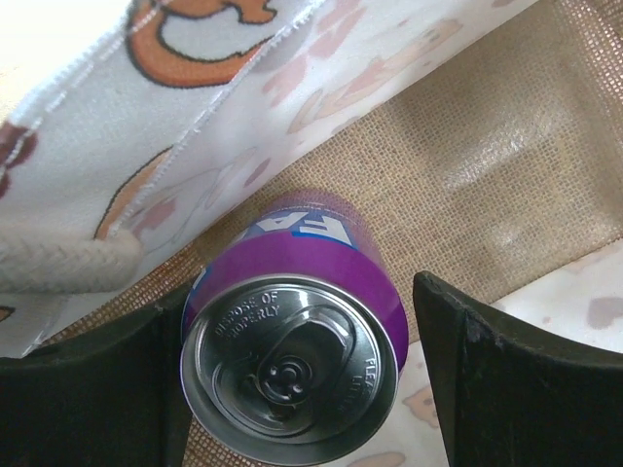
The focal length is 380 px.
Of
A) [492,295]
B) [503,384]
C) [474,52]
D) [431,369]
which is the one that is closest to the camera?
[503,384]

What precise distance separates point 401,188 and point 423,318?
79mm

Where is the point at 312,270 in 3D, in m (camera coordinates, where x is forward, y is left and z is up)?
(0.093, 0.001, -0.008)

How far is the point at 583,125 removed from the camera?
0.589 ft

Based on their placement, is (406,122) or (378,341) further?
(406,122)

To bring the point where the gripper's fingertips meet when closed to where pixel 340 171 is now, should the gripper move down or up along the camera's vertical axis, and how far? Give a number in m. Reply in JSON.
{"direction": "up", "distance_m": 0.049}

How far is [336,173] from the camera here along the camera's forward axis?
0.628 feet

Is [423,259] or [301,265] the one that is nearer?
[301,265]

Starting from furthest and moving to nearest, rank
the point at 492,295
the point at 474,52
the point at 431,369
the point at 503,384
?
the point at 492,295 > the point at 474,52 > the point at 431,369 > the point at 503,384

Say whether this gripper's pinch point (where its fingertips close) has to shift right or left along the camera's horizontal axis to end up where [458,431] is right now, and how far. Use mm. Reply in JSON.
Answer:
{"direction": "right", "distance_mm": 39}

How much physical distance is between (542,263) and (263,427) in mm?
168

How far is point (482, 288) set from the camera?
201 mm

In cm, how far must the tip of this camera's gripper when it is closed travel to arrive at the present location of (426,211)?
7.7

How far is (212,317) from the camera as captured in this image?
0.300ft

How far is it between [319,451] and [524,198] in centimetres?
15.5

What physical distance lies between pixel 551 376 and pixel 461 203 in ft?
0.460

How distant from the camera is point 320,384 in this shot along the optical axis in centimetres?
9.5

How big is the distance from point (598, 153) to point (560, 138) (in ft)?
0.065

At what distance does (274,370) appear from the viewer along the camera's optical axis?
0.093m

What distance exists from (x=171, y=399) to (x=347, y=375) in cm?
4.7

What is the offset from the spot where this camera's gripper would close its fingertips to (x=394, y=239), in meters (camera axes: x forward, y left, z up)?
(0.048, -0.041, 0.015)

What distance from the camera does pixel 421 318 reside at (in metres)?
0.137

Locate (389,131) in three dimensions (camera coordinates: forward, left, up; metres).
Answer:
(0.186, -0.035, 0.052)

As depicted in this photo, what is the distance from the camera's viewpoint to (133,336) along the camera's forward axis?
85mm

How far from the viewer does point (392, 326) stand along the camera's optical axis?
98 mm

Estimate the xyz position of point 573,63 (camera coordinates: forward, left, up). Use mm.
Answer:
(174, -118, 81)
